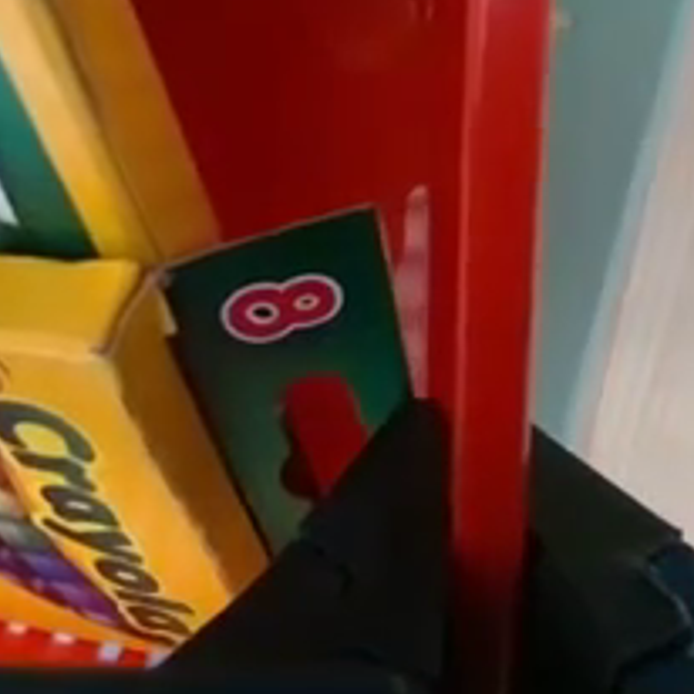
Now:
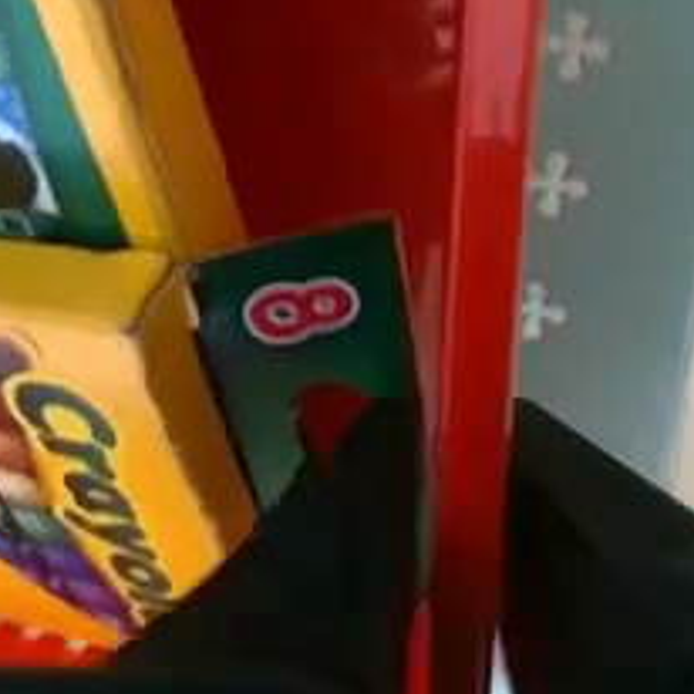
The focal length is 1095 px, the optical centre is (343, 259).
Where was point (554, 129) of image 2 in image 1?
hidden
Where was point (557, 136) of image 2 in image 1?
hidden
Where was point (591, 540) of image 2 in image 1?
on the gripper
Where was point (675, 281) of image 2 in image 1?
[594, 307]
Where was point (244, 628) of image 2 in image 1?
on the gripper
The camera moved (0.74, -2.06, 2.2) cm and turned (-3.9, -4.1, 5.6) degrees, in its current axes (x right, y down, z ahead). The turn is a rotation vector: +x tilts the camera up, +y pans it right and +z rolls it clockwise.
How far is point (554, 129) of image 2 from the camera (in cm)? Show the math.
In image 1: hidden, so can't triangulate
Estimated depth ≈ 27.6 cm
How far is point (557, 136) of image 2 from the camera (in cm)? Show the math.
In image 1: hidden, so can't triangulate
Estimated depth ≈ 27.7 cm
